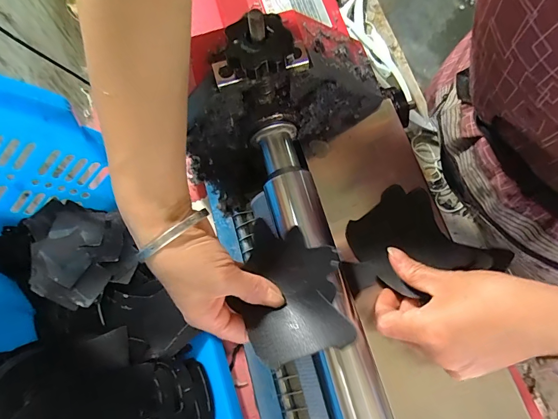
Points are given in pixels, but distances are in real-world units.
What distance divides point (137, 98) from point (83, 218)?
0.307 metres

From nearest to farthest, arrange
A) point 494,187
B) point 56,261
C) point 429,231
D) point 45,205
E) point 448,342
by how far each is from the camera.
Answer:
point 448,342
point 429,231
point 494,187
point 56,261
point 45,205

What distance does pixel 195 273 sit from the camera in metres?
0.244

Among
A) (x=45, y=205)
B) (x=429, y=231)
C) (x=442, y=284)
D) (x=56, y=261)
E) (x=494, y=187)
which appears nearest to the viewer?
(x=442, y=284)

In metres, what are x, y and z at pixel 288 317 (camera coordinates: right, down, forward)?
(0.007, 0.079, 0.268)

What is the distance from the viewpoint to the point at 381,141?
1.412ft

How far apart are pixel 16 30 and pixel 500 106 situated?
1167mm

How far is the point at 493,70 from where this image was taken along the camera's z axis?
0.816ft

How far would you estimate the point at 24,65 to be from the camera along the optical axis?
3.021 ft

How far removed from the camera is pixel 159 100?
24.1 cm

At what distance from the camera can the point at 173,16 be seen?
0.233m

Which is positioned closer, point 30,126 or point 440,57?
point 30,126

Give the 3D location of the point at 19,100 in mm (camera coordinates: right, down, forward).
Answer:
(-255, -107, 361)

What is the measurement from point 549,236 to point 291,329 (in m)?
0.281

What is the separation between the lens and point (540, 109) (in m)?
0.226

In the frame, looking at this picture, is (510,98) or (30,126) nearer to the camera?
(510,98)

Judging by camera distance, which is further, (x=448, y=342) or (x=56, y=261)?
(x=56, y=261)

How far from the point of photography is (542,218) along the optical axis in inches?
14.14

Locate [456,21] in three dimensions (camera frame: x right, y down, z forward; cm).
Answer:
(72.8, -76.8, 150.5)

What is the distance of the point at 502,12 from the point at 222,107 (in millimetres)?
194

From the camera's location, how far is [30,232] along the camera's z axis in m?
0.462

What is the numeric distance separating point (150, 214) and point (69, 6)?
134.6 centimetres

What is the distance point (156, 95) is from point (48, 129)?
0.789 ft
